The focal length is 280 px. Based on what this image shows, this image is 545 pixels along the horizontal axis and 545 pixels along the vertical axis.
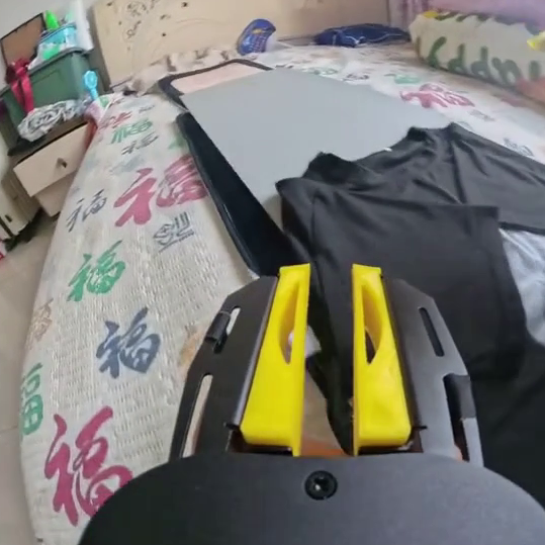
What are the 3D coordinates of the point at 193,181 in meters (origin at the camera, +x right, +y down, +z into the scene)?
(-0.163, -0.180, 0.553)

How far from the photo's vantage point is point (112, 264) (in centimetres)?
45.2

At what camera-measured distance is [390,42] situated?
1540 millimetres

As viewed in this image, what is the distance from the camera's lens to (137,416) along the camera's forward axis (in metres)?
0.28

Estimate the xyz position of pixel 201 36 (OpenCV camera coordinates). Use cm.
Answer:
(-57.8, -161.2, 157.2)

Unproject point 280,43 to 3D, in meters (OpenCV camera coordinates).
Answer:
(-0.018, -1.580, 1.609)

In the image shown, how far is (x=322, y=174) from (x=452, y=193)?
8.26 inches

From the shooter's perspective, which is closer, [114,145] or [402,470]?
[402,470]

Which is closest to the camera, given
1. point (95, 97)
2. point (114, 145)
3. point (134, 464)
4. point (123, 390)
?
point (134, 464)

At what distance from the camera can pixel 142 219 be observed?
518 mm

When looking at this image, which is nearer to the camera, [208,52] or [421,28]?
[421,28]

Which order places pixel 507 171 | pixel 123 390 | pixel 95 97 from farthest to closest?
pixel 95 97, pixel 507 171, pixel 123 390

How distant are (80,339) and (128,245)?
0.18 metres

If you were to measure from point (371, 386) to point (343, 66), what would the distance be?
1439 mm

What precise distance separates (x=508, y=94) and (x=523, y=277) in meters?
1.07

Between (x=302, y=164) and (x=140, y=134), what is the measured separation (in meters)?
0.71

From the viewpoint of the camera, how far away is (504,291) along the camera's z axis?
0.25 m

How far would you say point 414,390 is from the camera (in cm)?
6.5

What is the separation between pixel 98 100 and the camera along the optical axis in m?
1.29

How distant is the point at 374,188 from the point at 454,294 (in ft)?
0.69

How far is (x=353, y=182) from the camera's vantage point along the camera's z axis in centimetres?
40.6

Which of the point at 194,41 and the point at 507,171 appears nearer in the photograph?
the point at 507,171

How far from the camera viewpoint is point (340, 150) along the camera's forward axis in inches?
20.05
